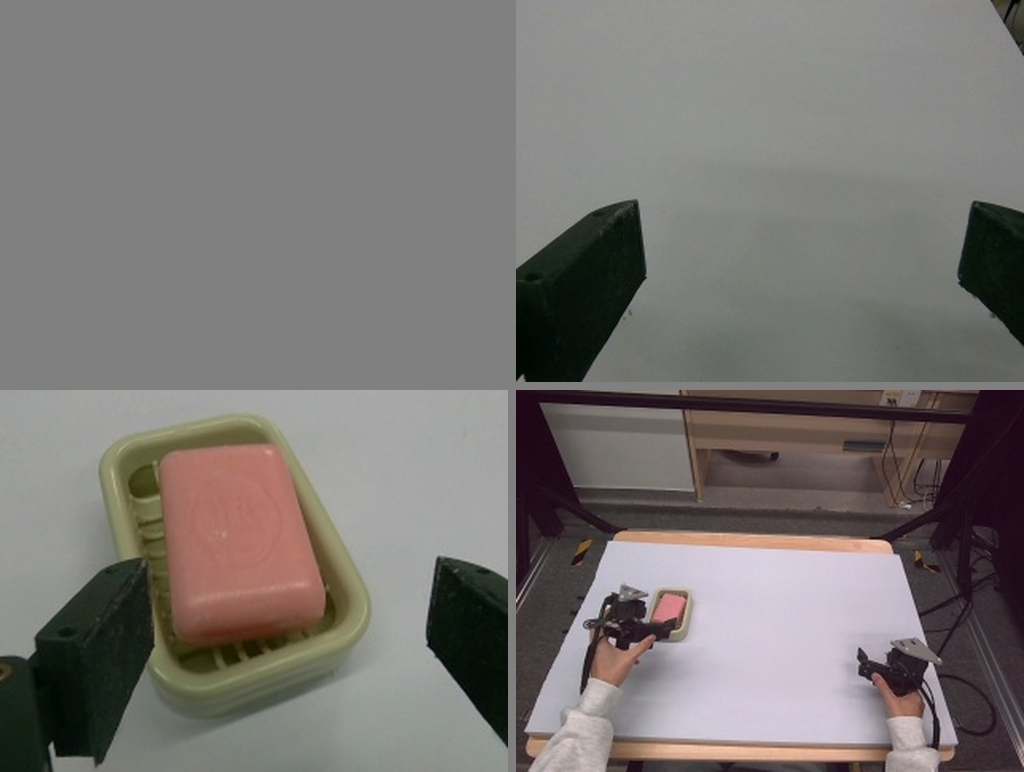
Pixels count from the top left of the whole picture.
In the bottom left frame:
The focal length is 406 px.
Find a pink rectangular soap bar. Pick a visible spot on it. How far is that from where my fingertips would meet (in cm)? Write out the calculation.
Where the fingertips would meet: at (281, 586), depth ≈ 11.4 cm
Pink rectangular soap bar: at (241, 536), depth ≈ 14.0 cm
Forward = object depth - fingertip depth = 14.0 - 11.4 = 2.6 cm
Right of the fingertips ≈ -1.2 cm
Down from the fingertips ≈ -1.6 cm
Total distance = √(forward² + right² + down²) = √(2.6² + (-1.2)² + (-1.6)²) = 3.3 cm
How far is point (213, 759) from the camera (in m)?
0.146
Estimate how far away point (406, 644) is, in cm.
17.2
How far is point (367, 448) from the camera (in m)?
0.226
